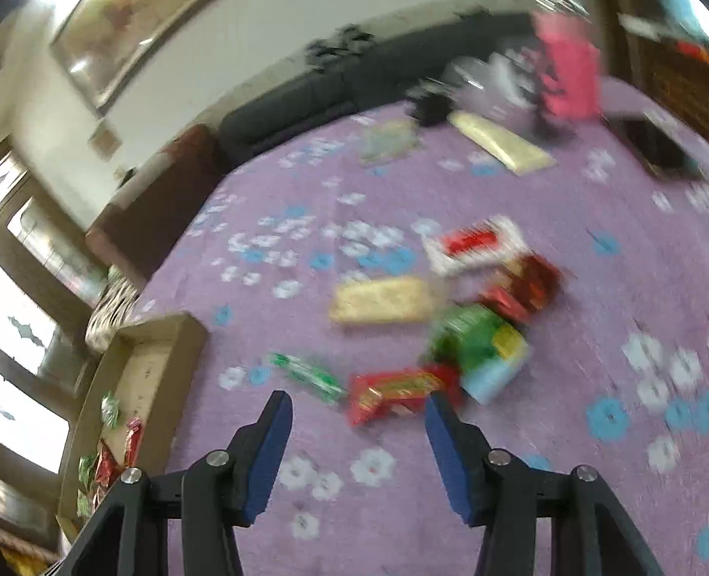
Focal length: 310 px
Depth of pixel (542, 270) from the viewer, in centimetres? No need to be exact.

15 cm.

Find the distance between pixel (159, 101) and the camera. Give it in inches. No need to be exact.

57 in.

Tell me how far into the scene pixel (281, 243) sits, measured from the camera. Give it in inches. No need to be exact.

13 in.

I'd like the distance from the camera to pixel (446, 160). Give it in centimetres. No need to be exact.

32 cm.

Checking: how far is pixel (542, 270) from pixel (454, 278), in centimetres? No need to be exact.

7 cm.

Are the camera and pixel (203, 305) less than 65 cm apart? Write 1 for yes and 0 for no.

1

